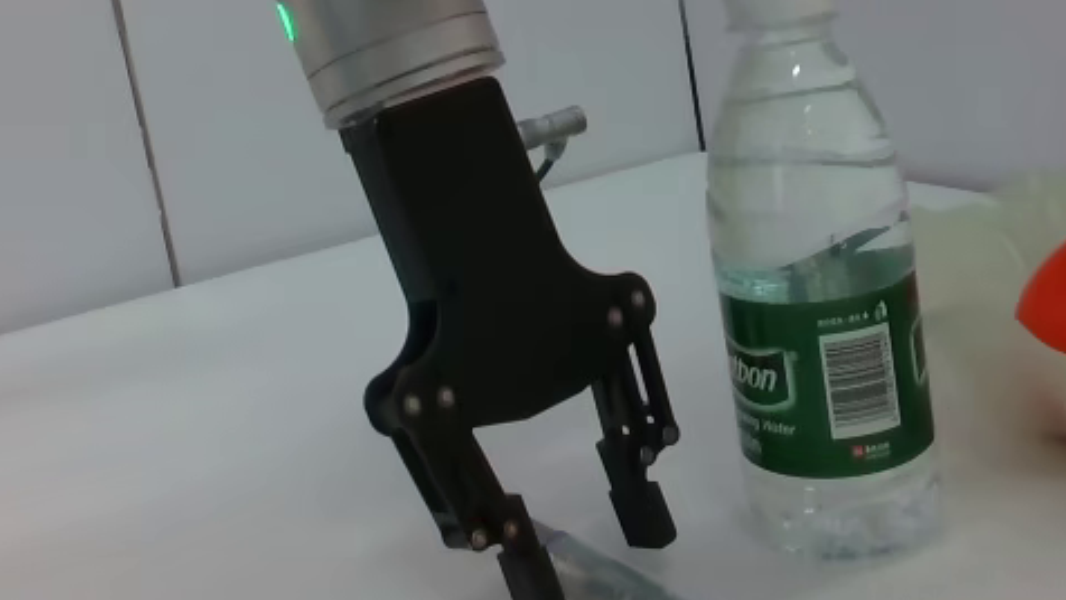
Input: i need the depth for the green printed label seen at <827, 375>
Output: around 38.6 cm
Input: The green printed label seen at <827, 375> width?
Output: around 5.5 cm
